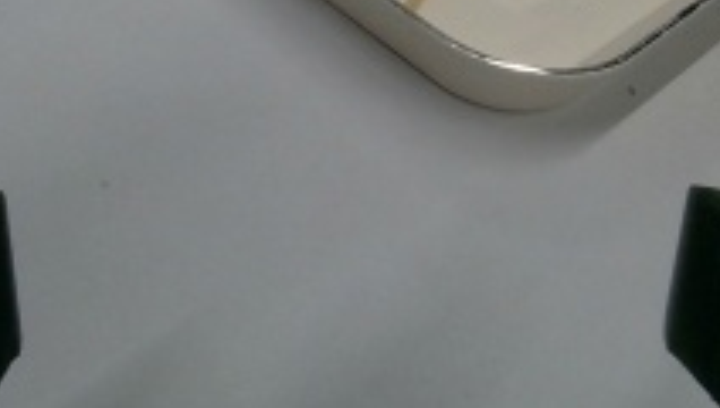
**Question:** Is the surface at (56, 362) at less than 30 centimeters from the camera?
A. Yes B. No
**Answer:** A

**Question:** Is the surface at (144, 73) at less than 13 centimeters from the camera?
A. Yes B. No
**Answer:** B

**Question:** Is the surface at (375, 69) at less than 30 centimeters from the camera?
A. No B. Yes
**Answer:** B

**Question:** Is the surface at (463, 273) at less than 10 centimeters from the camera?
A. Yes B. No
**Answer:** B

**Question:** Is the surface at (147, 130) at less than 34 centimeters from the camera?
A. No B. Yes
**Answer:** B

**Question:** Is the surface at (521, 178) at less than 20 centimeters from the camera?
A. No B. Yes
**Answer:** B

